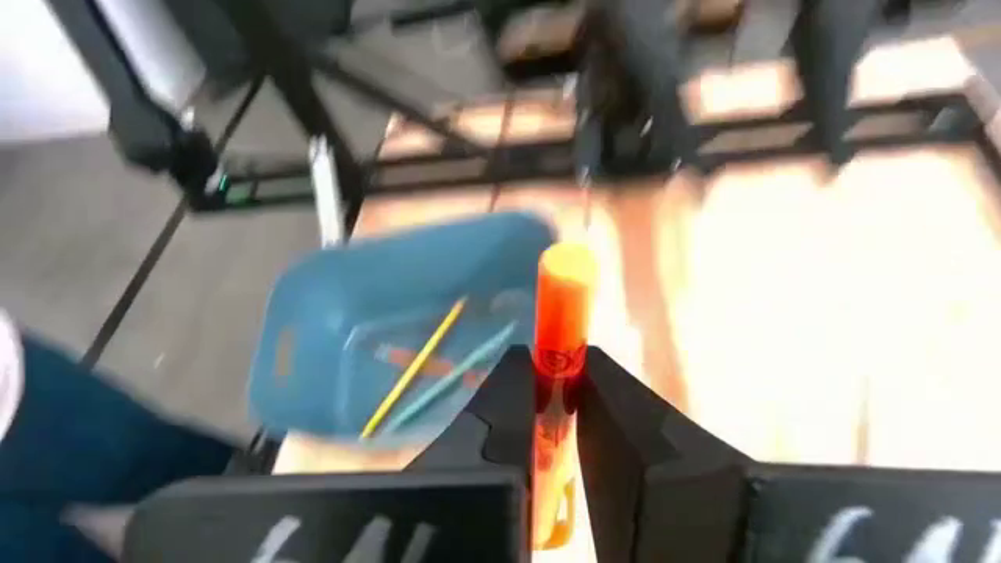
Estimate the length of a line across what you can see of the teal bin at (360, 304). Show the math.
True span ≈ 30.0 cm
Edge pixels: (249, 396), (547, 225)
Span in pixels = sqrt((547 - 249)^2 + (396 - 225)^2) = 344 px
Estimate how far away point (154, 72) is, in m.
2.628
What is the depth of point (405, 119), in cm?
60.7
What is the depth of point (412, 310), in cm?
57.4
